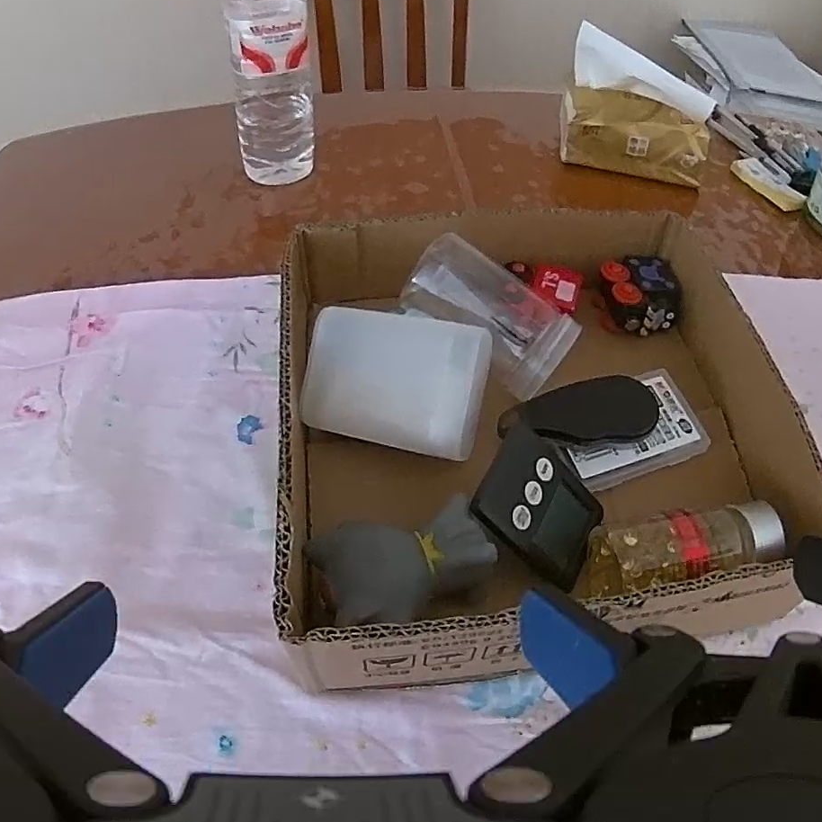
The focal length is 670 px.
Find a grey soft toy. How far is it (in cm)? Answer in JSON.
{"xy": [383, 573], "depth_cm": 26.6}
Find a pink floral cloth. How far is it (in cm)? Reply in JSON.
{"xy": [44, 442], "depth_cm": 38.4}
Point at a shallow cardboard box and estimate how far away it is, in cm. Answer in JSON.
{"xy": [763, 451], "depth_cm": 29.6}
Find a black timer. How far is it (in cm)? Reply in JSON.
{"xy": [533, 500], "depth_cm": 28.6}
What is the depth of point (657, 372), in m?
0.342
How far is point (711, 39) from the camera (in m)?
0.982
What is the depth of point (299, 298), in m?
0.371
